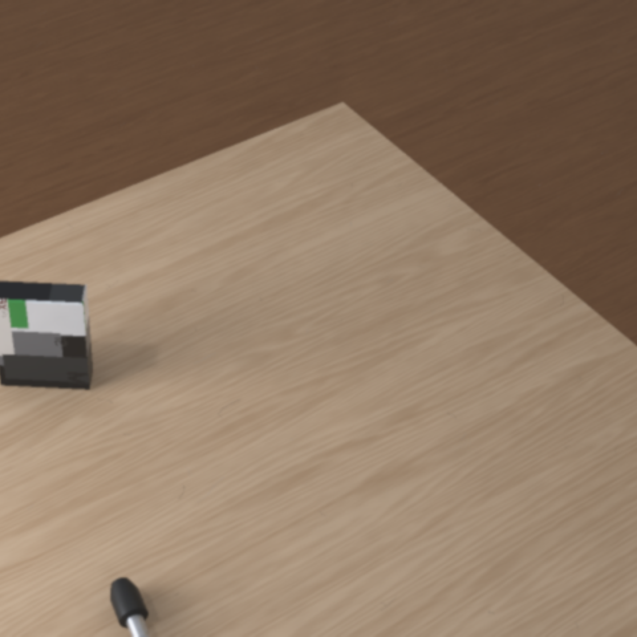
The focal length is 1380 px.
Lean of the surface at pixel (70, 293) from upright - 90°
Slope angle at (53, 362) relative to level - 90°
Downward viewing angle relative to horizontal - 45°
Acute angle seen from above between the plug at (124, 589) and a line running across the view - 66°
